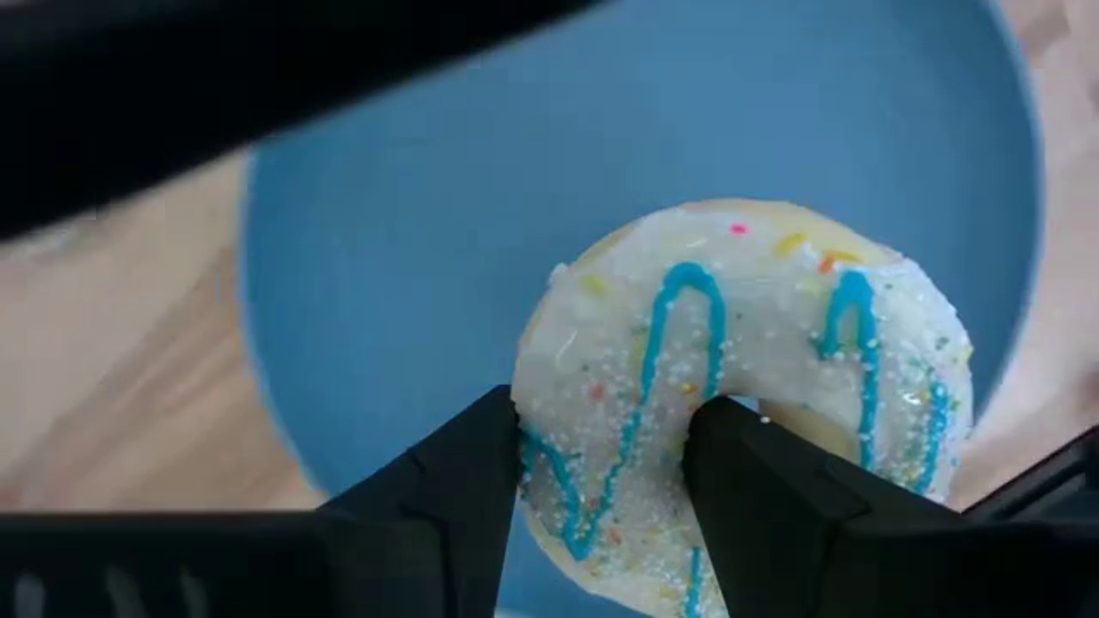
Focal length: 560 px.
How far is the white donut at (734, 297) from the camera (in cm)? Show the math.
True size ≈ 7.7 cm
Edge pixels: (524, 501), (931, 283)
Size in the image = √((931 − 524)² + (501 − 283)²) = 462 px
Distance from the camera = focal length × true size / size in the image = 560 × 7.7 / 462 = 9.3 cm
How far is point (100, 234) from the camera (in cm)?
15.0
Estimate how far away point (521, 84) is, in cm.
14.2
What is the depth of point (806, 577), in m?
0.062
